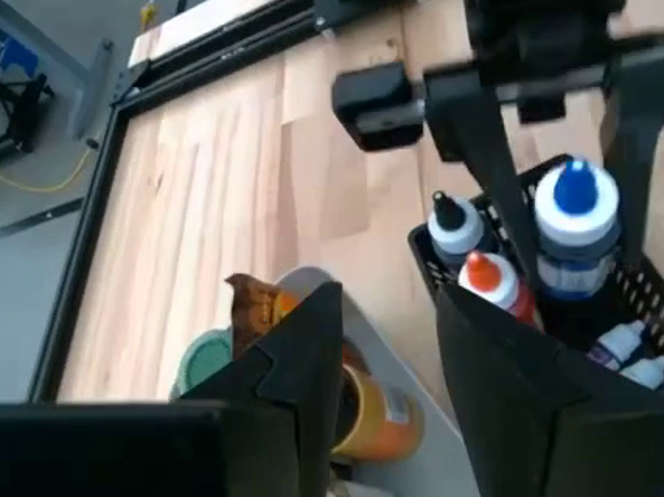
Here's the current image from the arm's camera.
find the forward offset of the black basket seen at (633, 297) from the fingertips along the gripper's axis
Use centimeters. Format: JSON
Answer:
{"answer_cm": 15.1}
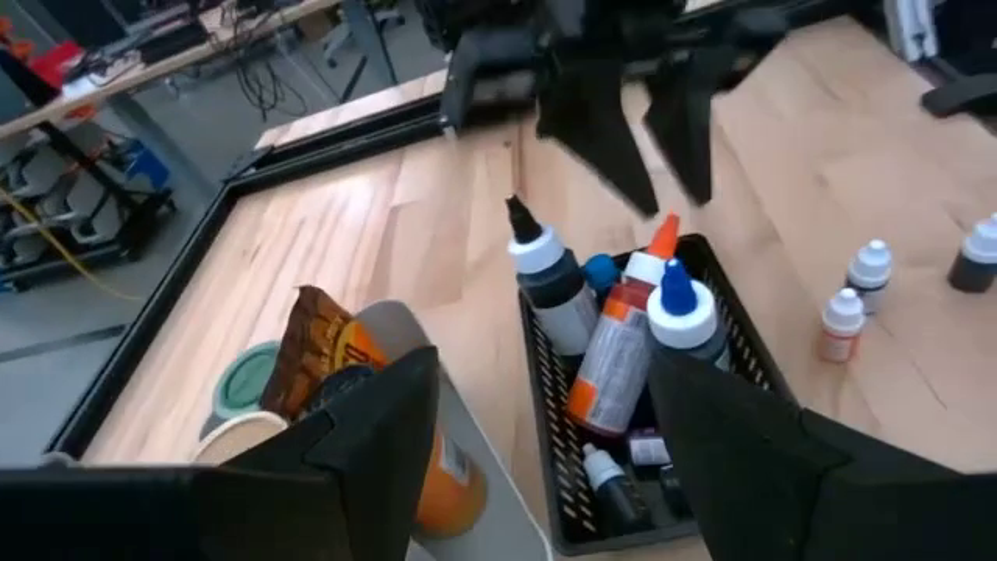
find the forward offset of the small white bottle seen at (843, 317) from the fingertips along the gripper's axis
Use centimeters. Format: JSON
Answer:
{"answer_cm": 13.0}
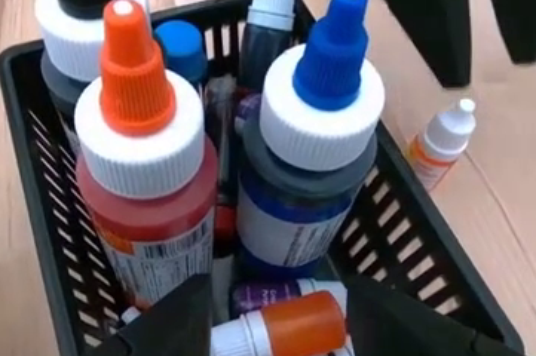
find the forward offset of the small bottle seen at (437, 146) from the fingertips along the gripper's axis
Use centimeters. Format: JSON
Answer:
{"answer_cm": 8.6}
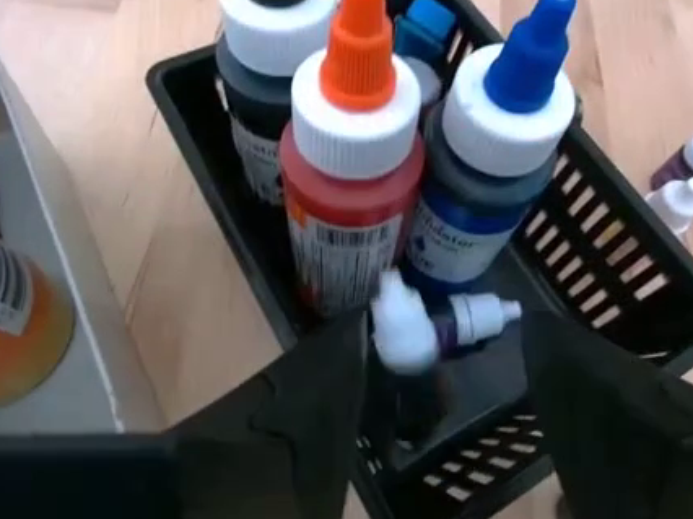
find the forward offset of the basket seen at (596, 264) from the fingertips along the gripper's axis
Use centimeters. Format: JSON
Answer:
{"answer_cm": 6.8}
